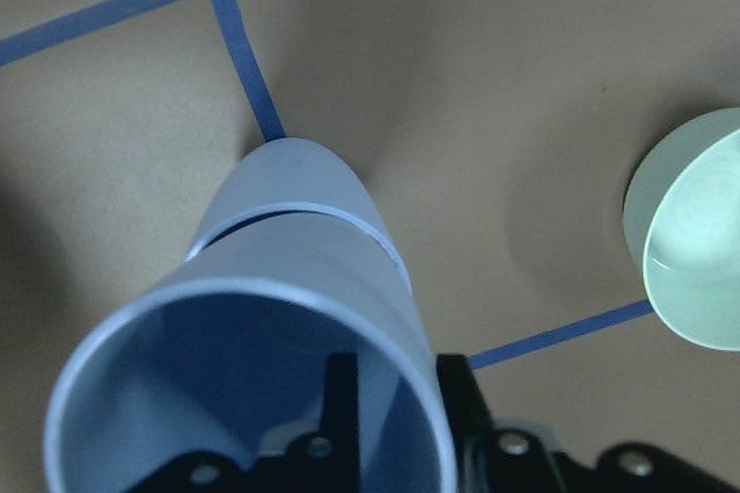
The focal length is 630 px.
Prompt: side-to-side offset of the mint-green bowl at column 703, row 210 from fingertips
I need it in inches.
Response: Right by 6.6 in

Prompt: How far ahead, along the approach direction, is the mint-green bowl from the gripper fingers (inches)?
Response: 6.4 in

